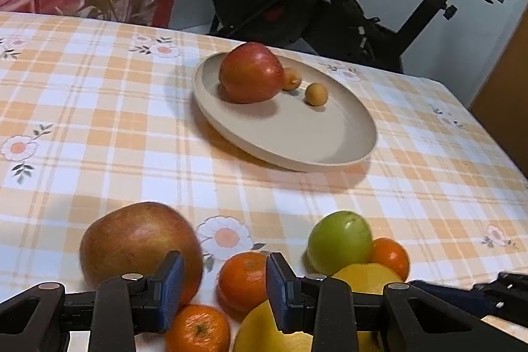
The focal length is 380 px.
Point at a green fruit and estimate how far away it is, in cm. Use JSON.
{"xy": [338, 243], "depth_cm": 23.5}
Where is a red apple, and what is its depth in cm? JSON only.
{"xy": [251, 73], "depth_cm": 35.2}
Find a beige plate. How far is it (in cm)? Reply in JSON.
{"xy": [294, 135], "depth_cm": 36.9}
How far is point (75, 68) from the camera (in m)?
0.37
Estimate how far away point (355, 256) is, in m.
0.23
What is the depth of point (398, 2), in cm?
128.3
